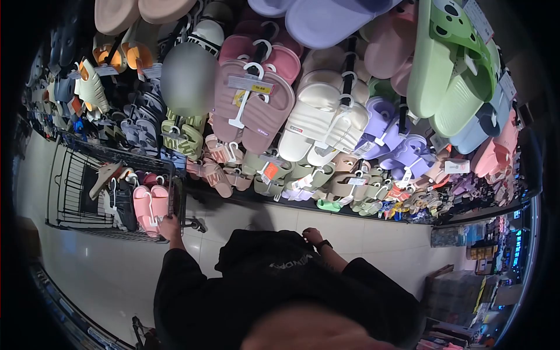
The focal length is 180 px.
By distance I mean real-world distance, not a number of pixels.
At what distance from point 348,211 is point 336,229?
0.24 meters

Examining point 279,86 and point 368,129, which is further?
point 368,129

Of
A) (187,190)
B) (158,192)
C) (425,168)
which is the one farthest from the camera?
(187,190)

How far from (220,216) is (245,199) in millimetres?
254

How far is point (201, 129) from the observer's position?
28.59 inches

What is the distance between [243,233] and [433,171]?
2.744ft

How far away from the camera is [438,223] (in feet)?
5.44

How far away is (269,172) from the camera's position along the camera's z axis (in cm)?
73.9

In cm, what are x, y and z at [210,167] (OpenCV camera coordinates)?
(-41.6, -1.7, 94.7)

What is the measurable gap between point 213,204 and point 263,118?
113.2 cm

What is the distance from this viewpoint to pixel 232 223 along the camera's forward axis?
1.33 meters

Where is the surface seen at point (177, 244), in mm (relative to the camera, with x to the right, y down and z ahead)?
(-367, 256, 495)

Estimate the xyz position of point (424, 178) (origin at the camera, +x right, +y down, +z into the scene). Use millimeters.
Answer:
(667, 38, 656)

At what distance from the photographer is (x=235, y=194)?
125.8 centimetres

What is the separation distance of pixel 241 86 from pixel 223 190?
80.7 cm

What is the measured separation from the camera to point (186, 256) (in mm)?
414

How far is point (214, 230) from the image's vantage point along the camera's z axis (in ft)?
4.16

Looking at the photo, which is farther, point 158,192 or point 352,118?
point 158,192

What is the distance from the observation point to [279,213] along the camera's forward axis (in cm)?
150.5

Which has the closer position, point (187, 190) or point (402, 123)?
point (402, 123)

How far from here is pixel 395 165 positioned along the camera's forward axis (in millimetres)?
655

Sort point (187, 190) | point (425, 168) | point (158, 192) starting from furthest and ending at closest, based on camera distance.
1. point (187, 190)
2. point (158, 192)
3. point (425, 168)

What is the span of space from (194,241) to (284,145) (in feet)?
4.07
